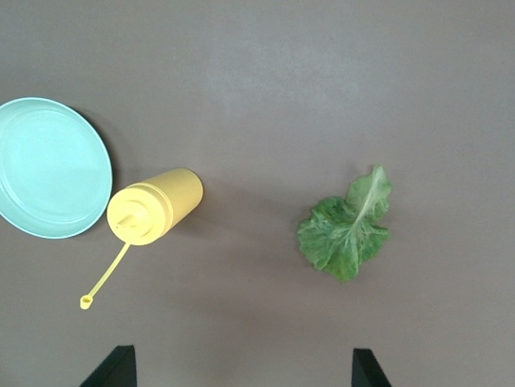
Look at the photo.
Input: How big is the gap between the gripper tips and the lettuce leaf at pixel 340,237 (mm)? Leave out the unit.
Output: 376
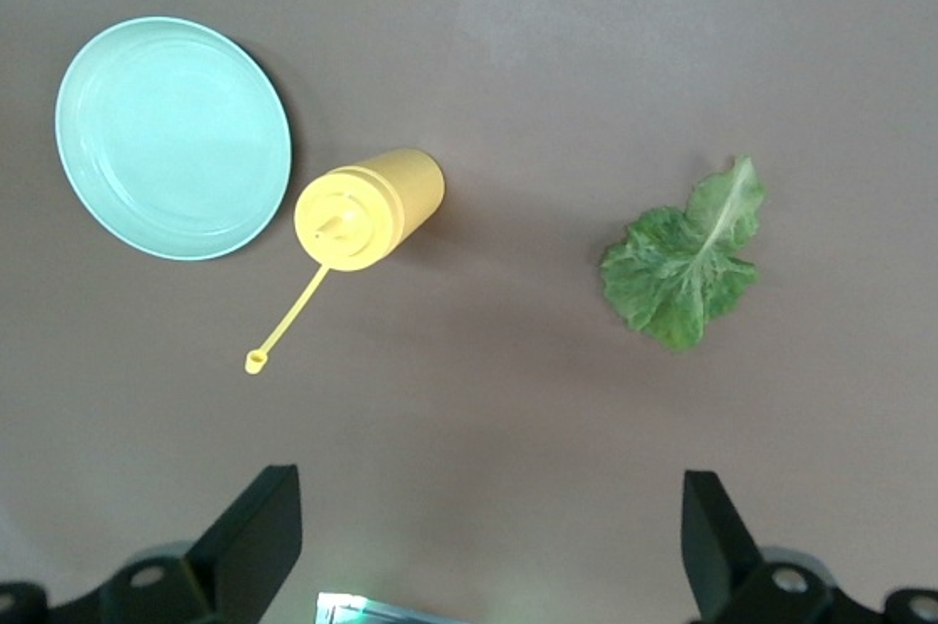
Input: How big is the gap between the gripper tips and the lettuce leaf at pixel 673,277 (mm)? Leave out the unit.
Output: 402
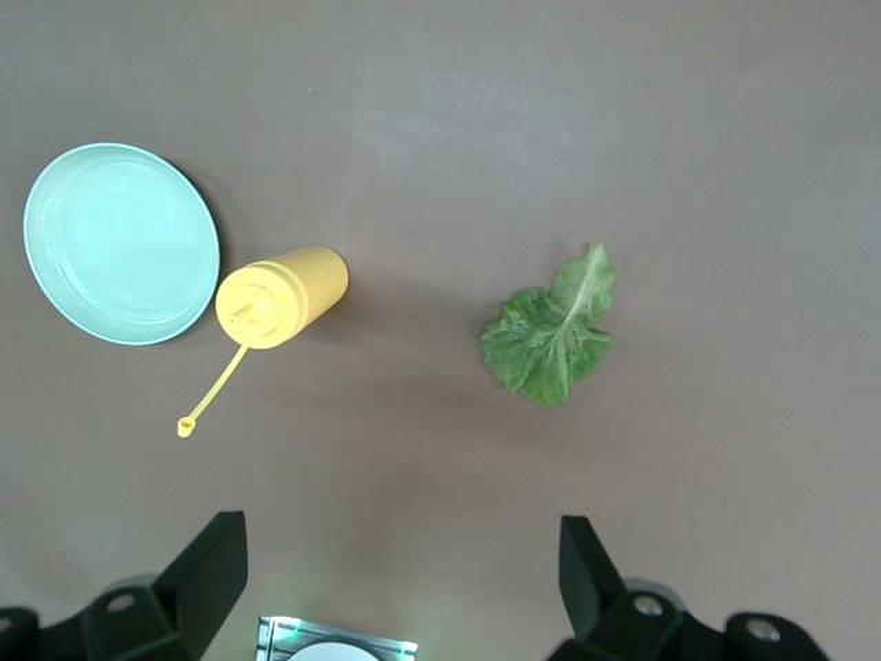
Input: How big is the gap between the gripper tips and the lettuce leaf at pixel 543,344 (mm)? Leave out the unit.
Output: 389
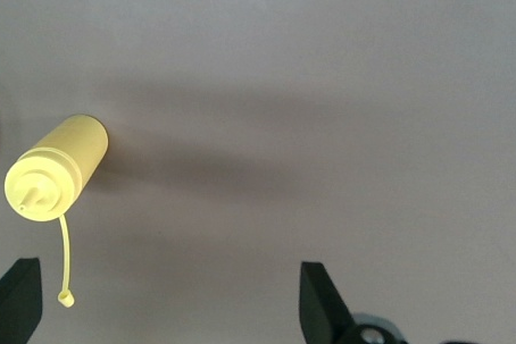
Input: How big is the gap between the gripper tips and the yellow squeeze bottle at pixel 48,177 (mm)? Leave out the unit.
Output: 250
